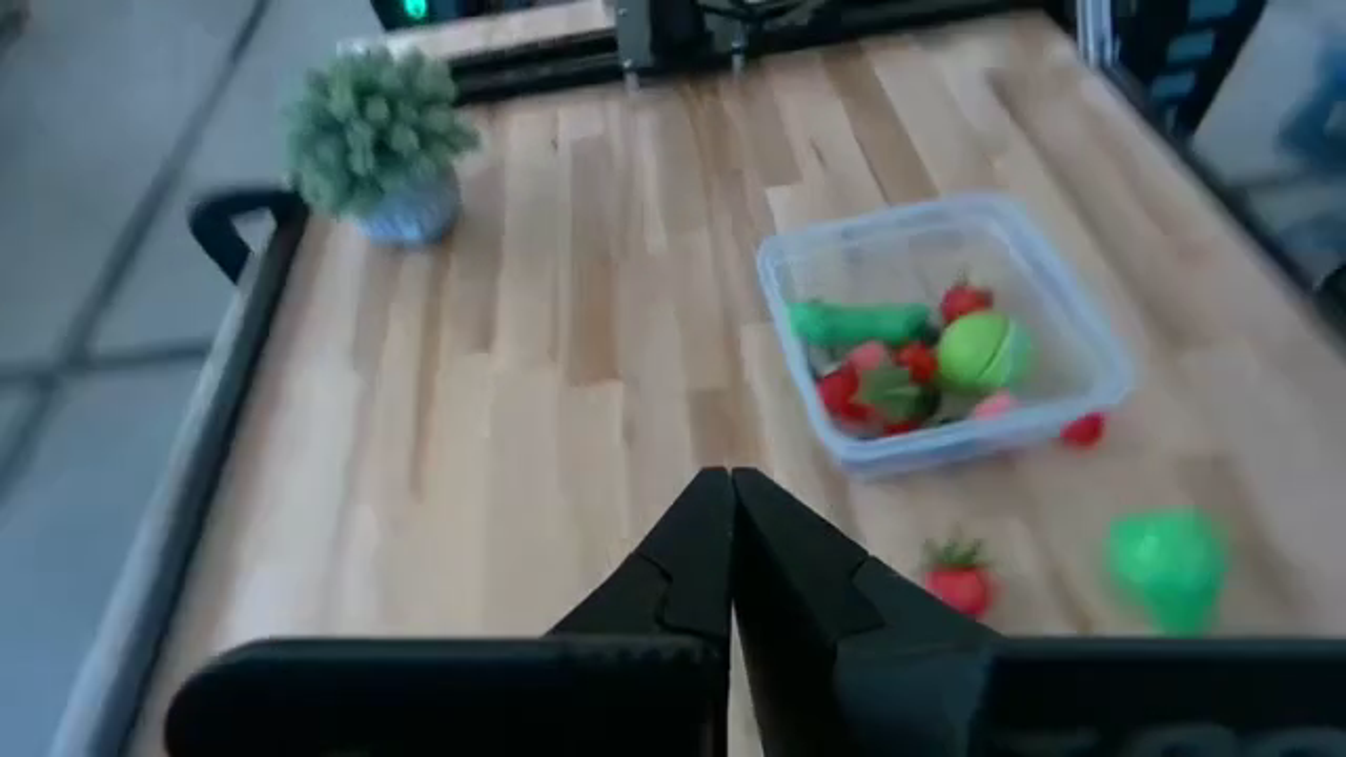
### To check whether a tray fits between them, you run a ruler from the produce at 833,326 toward the red cherry at 1082,438. Which way in the picture does it point, left or right?
right

### If the camera turned away from the strawberry at 955,566 by mistake, from which edge of the view would the strawberry at 955,566 leave, right or left?
right

